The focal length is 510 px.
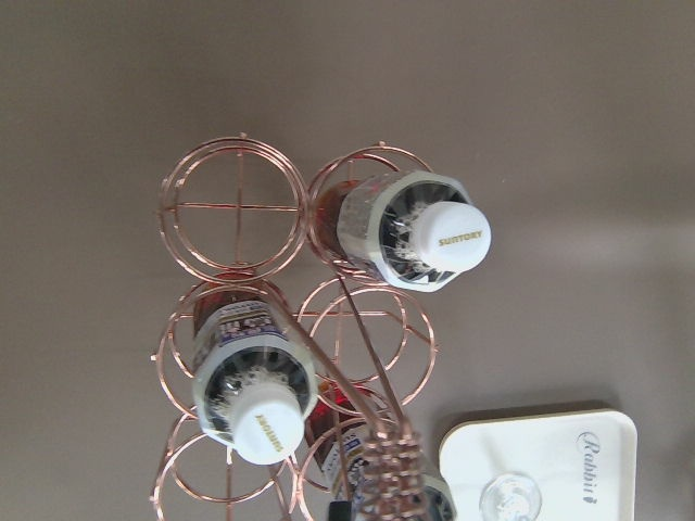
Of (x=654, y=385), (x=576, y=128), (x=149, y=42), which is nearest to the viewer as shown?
(x=149, y=42)

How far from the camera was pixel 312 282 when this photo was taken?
47.5 cm

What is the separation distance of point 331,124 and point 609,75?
273mm

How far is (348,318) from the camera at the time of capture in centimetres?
48.4

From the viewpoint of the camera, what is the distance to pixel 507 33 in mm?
466

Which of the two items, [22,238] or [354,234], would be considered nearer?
[354,234]

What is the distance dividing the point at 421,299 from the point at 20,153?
37.9 cm

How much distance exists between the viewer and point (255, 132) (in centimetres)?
45.1

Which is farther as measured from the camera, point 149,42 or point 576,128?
point 576,128

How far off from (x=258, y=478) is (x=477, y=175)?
362 mm

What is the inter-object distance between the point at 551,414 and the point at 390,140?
32.5 centimetres

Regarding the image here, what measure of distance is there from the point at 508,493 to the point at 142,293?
1.380 feet

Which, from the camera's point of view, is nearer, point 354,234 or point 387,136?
point 354,234

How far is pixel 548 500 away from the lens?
1.762ft

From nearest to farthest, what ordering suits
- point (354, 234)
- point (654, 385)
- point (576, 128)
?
point (354, 234) → point (576, 128) → point (654, 385)

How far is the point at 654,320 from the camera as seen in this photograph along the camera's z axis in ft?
1.72

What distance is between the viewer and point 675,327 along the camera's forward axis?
0.53 m

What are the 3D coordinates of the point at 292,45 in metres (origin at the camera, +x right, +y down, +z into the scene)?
(-0.049, -0.193, 0.445)

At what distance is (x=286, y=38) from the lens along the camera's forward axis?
17.45 inches

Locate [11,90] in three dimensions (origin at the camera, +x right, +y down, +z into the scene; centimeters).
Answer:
(-28.2, -14.5, 42.1)

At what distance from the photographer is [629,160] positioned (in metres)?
0.50

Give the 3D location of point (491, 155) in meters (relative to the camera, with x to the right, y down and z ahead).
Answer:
(0.136, -0.102, 0.480)

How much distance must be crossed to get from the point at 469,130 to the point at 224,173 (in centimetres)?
23.0
